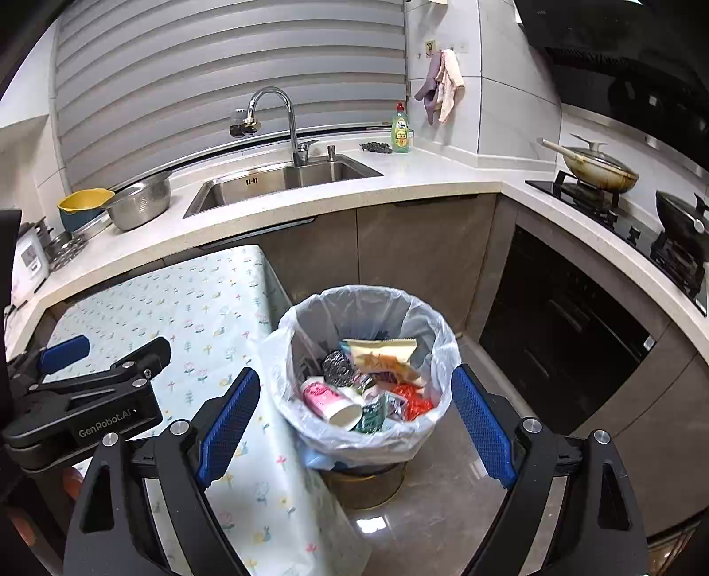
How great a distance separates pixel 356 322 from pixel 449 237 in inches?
20.79

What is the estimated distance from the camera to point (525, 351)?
867 mm

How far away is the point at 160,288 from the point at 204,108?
81.7 centimetres

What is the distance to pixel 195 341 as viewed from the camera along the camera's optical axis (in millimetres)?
361

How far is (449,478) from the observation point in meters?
0.786

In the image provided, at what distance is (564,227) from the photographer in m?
0.569

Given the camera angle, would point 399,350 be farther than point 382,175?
No

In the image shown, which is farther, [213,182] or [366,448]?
[213,182]

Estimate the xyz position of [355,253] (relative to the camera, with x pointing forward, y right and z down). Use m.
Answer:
(0.747, -0.002, -0.121)

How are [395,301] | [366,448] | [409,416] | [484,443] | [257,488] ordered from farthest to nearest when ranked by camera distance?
[395,301]
[409,416]
[366,448]
[257,488]
[484,443]

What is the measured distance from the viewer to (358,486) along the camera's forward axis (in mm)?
784

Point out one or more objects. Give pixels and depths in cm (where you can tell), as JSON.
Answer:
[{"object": "crumpled foil ball", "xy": [337, 366], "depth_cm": 49.4}, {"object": "pan", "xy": [594, 166]}, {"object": "pink-and-white cup", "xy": [328, 399], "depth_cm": 37.2}, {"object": "snack packet", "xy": [381, 355], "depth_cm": 39.2}, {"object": "dark oven", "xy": [567, 328], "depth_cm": 65.7}, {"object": "clear plastic bag", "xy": [426, 319]}]

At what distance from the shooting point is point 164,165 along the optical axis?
2.772 ft

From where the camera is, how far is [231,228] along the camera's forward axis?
0.564 m

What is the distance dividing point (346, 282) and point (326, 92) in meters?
0.843

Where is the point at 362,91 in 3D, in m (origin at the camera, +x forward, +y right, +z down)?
(0.965, 0.027, -0.915)

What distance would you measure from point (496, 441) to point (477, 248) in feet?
3.130

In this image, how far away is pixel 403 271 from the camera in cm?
85.4
